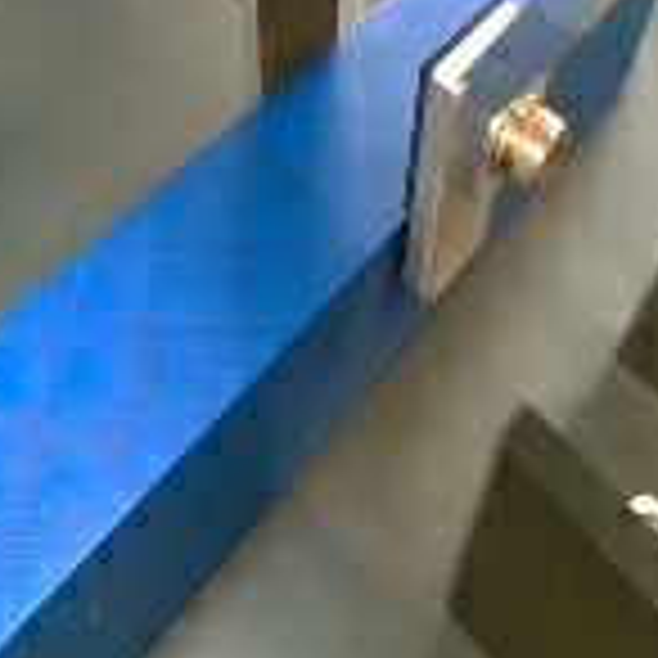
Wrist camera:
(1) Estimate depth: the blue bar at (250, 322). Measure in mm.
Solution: Approximately 139mm
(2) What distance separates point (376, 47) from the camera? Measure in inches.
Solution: Approximately 7.1in
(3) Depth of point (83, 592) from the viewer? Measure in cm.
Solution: Approximately 11.9cm
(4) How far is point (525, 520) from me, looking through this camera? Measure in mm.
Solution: Approximately 102mm
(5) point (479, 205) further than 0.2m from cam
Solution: No
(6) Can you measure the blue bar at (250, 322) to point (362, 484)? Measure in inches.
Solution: Approximately 1.4in
